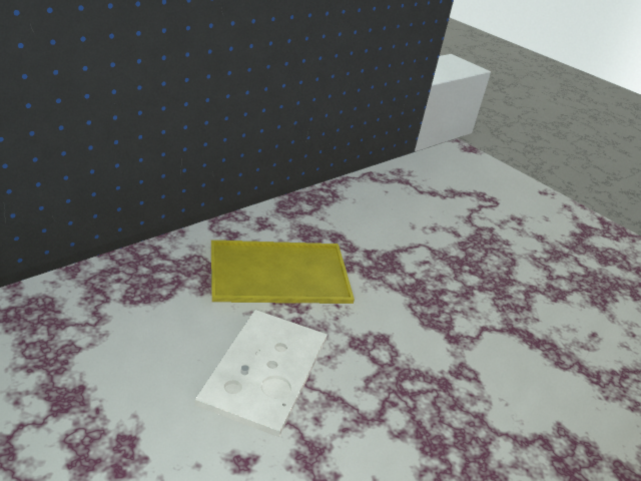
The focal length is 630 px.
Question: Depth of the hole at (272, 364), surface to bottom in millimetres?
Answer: 8 mm.

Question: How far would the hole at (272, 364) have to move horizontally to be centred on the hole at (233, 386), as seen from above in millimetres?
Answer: 72 mm.

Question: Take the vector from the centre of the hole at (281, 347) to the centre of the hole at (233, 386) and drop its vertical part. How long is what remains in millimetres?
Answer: 108 mm.

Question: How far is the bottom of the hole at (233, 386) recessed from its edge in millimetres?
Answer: 8 mm.

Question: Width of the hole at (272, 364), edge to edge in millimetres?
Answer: 16 mm.

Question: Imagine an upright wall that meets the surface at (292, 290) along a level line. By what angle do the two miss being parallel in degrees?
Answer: 89°.

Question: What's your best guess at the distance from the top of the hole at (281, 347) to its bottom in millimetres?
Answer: 7 mm.

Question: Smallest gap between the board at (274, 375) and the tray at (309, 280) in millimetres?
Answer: 31 mm.

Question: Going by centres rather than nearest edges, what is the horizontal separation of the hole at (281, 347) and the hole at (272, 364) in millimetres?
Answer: 39 mm.

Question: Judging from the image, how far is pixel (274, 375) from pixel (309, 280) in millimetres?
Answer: 247 mm.

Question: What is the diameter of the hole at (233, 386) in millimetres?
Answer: 25 mm.

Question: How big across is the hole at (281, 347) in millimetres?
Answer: 19 mm.

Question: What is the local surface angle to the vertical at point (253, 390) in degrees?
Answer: 90°.

